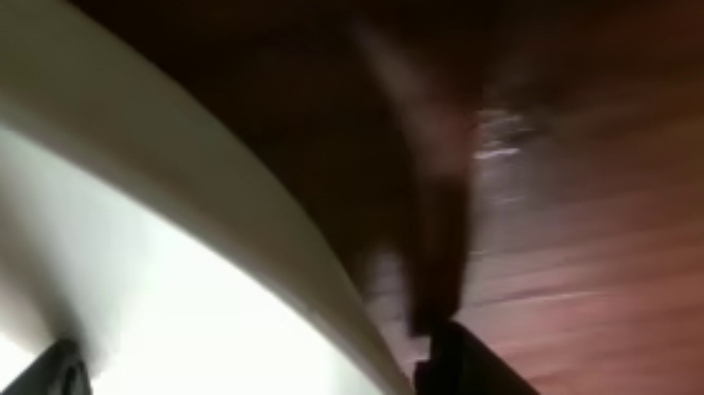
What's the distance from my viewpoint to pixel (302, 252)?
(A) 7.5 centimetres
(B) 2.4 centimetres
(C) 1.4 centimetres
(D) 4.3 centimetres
(A) 7.5 centimetres
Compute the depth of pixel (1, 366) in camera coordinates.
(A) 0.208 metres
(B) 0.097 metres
(B) 0.097 metres
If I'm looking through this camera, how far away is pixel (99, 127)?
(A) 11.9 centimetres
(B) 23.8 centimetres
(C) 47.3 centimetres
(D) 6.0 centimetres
(D) 6.0 centimetres
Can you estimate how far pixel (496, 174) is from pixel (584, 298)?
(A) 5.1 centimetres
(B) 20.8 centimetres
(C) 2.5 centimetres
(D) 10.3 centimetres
(C) 2.5 centimetres
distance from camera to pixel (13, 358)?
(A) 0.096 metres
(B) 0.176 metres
(A) 0.096 metres
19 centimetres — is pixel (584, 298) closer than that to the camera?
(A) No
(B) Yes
(B) Yes
